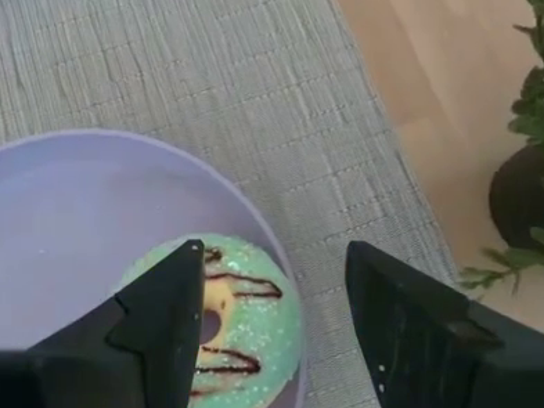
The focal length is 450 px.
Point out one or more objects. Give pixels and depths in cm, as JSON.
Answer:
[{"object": "green-white donut", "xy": [237, 329], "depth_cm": 17.4}]

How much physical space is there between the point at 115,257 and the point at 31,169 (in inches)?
2.36

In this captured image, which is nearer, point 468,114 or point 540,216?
point 540,216

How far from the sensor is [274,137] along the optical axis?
9.85 inches

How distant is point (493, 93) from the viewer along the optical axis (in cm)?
27.8

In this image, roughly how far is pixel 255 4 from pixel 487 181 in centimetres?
16.9

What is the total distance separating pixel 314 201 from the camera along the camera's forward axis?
9.63 inches

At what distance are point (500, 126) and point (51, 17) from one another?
26.8 cm

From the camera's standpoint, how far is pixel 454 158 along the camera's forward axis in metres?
0.264

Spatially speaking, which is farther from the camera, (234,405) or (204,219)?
(204,219)

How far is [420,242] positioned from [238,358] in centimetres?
12.7

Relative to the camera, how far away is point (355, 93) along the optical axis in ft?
0.867

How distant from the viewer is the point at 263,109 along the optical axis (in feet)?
0.832

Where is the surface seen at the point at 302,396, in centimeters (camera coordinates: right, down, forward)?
(1.2, 8.2, 19.3)

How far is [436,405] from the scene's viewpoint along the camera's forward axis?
7.0cm

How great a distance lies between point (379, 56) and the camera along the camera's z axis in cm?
27.3

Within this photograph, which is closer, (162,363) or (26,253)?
(162,363)

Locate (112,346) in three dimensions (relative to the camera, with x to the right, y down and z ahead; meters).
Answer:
(-0.022, 0.020, 0.060)
